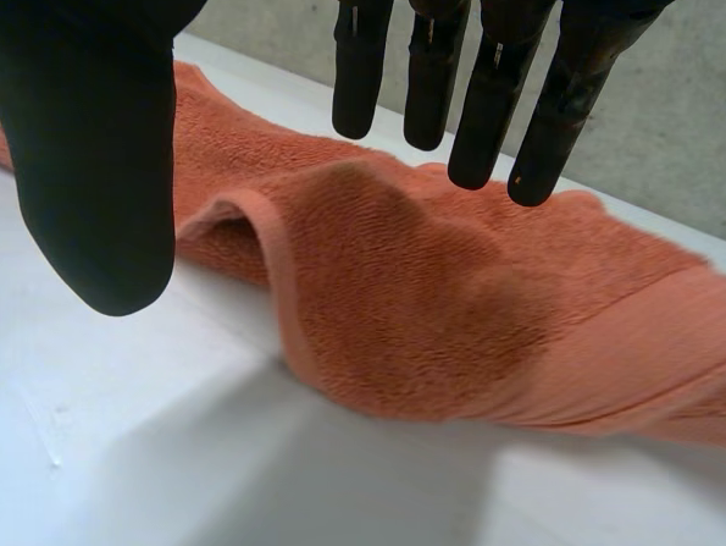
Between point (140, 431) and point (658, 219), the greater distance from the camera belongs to point (658, 219).
